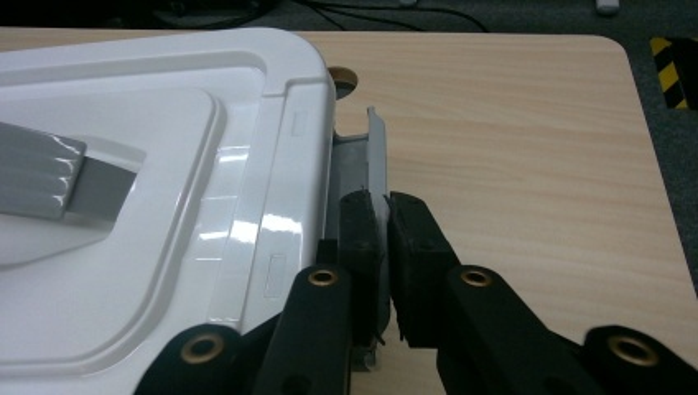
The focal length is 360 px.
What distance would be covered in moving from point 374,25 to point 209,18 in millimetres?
771

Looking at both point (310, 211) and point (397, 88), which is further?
point (397, 88)

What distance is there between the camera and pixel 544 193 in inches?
9.48

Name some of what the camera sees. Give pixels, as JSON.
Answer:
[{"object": "lid", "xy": [163, 147]}, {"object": "thin grey latch", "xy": [376, 155]}]

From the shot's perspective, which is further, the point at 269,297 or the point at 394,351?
the point at 394,351

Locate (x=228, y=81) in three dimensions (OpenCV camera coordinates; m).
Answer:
(-0.064, -0.062, 0.190)

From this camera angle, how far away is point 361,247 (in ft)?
0.253

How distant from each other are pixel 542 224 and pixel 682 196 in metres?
1.013

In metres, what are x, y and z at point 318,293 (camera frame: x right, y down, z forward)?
(-0.005, 0.018, 0.065)

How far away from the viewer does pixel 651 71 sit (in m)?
1.163

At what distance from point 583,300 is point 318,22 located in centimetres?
160.9

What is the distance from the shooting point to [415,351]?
0.198m

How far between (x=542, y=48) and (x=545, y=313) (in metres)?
0.247

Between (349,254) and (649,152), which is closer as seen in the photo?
(349,254)

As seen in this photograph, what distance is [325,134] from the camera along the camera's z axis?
0.139m

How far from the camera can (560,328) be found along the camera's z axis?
0.639ft

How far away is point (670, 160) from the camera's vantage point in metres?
0.978

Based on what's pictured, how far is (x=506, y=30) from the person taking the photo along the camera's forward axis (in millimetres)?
1375
